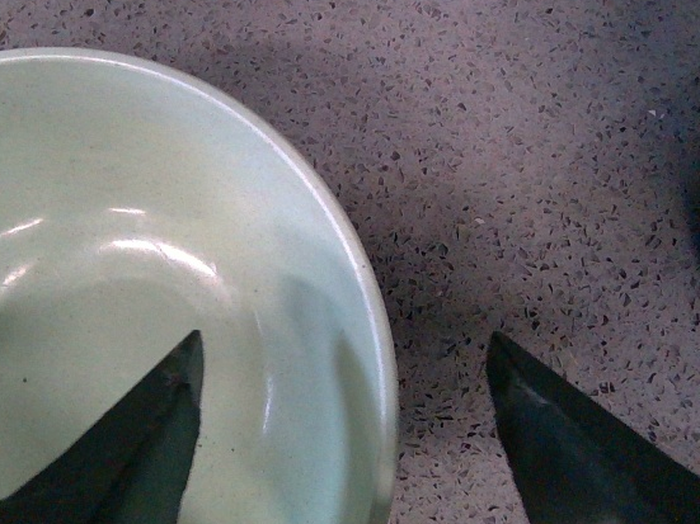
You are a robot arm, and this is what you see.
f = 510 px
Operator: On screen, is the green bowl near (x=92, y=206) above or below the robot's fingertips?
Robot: above
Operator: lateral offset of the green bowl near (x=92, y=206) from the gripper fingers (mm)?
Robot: 60 millimetres left
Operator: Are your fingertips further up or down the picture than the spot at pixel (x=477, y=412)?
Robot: up
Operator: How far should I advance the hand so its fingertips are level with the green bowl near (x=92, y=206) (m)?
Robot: 0.040 metres
